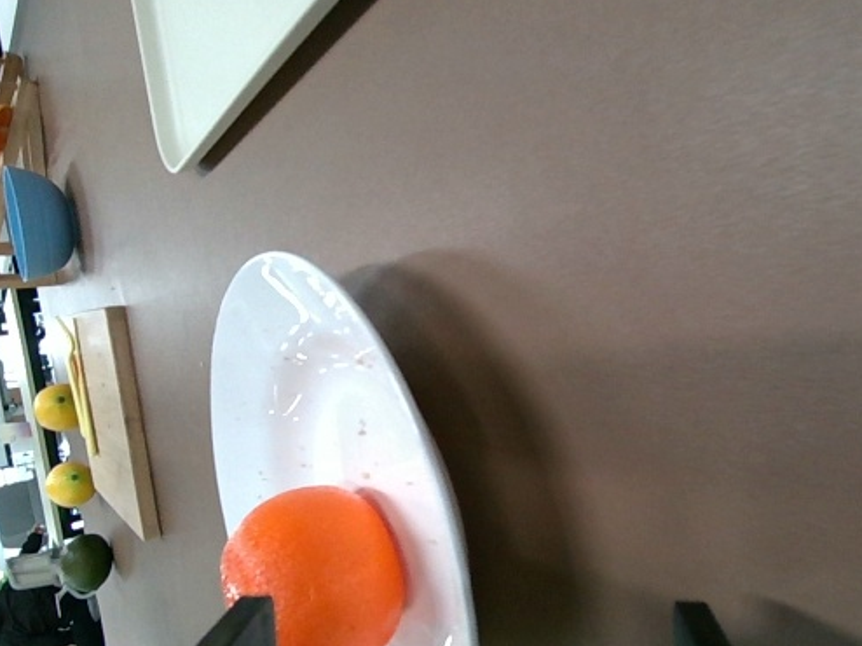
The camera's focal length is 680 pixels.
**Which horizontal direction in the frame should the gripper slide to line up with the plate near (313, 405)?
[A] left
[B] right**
A

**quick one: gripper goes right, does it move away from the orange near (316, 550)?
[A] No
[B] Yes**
B

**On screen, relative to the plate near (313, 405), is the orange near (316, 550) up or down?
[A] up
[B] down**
B

